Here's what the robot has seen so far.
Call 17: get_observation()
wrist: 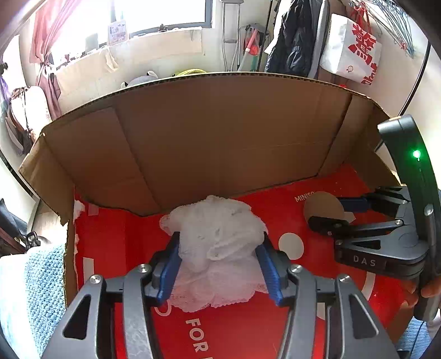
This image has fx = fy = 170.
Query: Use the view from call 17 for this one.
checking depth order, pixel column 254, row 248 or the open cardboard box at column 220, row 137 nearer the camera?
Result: Pixel column 254, row 248 is closer.
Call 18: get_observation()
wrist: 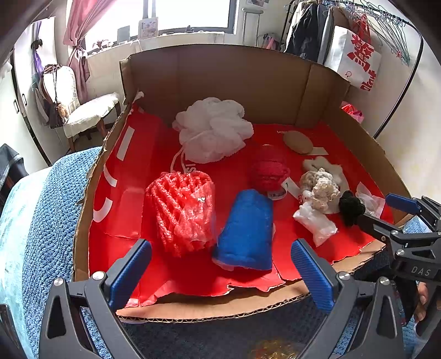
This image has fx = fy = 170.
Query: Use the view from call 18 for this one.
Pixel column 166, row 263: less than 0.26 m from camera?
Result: yes
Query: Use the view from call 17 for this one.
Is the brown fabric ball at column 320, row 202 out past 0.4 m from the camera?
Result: no
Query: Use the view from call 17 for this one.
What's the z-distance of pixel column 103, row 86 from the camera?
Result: Pixel column 103, row 86 sits about 1.08 m away.
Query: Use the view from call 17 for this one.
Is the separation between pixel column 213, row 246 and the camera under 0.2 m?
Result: yes
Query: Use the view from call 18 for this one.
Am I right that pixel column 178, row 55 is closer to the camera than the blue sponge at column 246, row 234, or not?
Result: no
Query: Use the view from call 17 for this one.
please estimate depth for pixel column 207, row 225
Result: Close to 0.10 m.
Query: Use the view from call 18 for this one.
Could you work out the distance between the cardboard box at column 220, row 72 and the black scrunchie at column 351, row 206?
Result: Estimated: 0.25 m.
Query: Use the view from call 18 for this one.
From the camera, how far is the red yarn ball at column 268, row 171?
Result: About 0.17 m.
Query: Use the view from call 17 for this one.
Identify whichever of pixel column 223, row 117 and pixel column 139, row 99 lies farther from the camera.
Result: The more distant is pixel column 223, row 117.
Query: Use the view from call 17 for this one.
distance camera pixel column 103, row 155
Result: Roughly 0.10 m.
